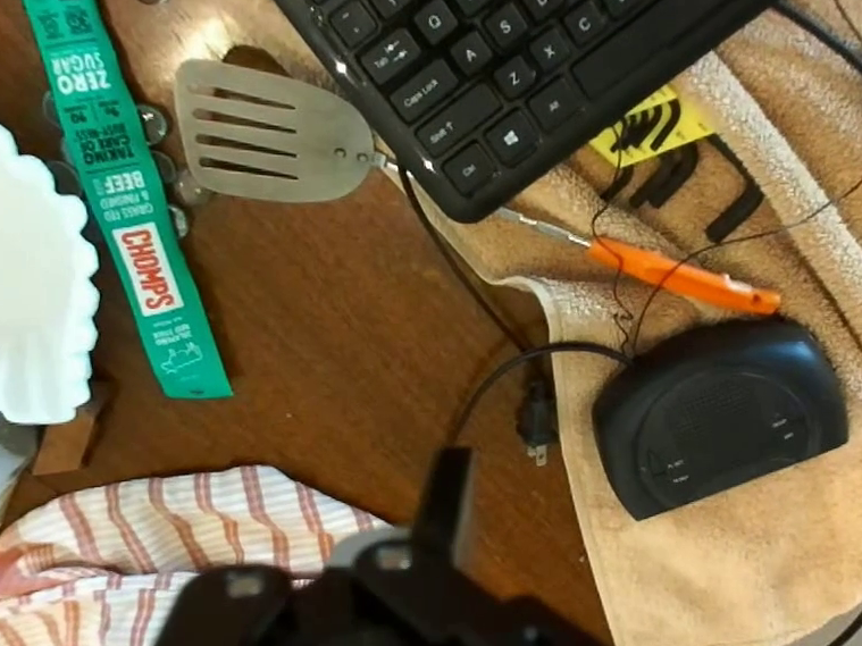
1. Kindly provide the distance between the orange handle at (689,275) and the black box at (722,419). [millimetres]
About 80 mm.
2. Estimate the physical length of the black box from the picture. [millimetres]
About 133 mm.
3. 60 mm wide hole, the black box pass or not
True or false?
False.
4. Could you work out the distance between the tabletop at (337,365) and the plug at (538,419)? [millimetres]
About 117 mm.
